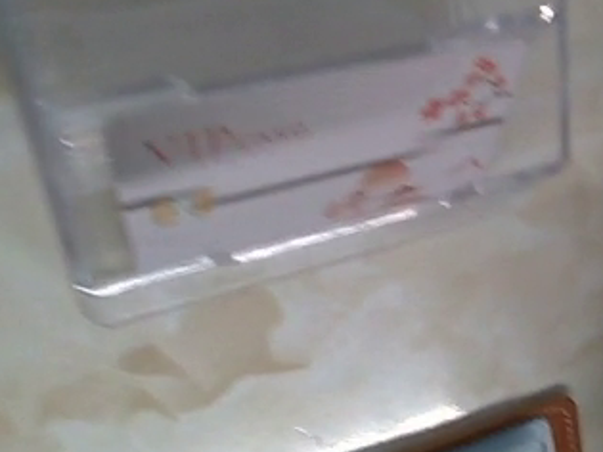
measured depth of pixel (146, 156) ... 14.1 cm
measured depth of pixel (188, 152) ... 14.4 cm
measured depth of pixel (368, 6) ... 18.9 cm
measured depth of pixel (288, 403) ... 19.9 cm
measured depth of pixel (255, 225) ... 16.8 cm
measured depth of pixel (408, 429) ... 21.0 cm
